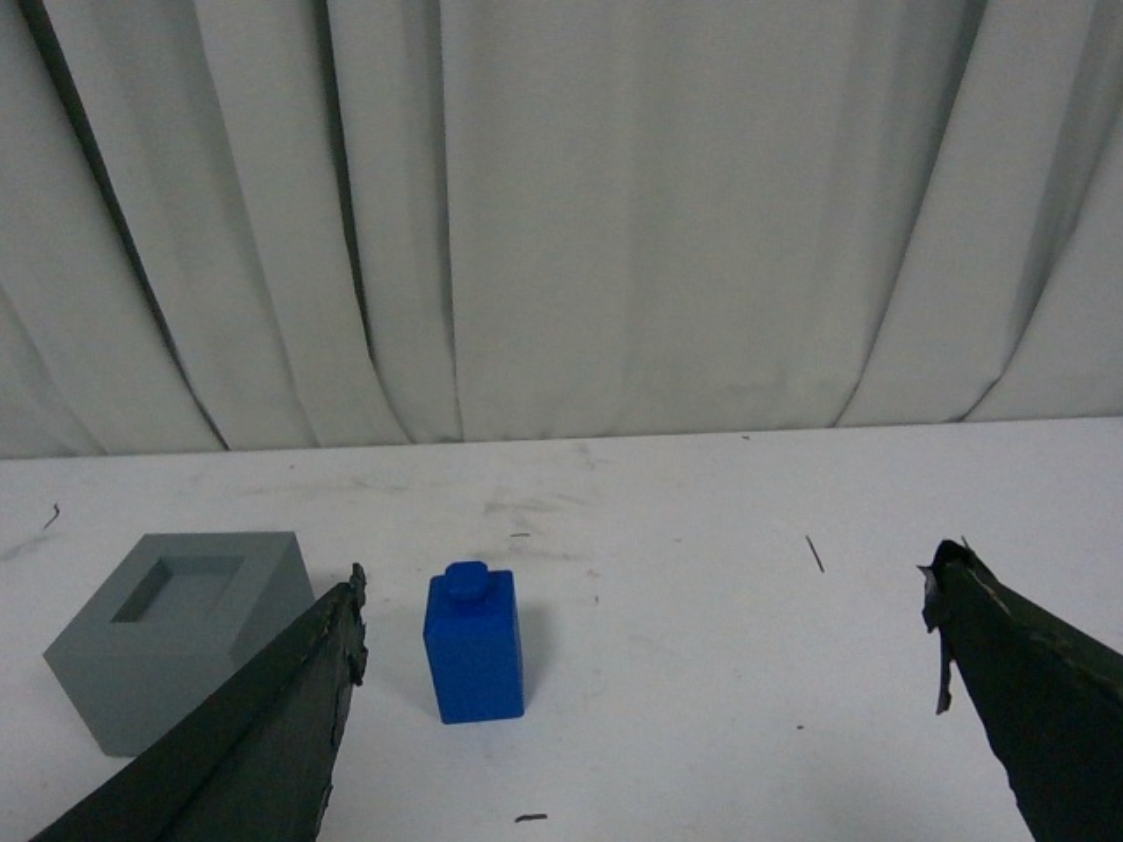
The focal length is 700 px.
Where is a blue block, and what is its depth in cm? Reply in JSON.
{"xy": [474, 648], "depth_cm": 34.9}
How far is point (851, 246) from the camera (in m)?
0.515
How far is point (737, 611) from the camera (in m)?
0.445
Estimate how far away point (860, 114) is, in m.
0.460
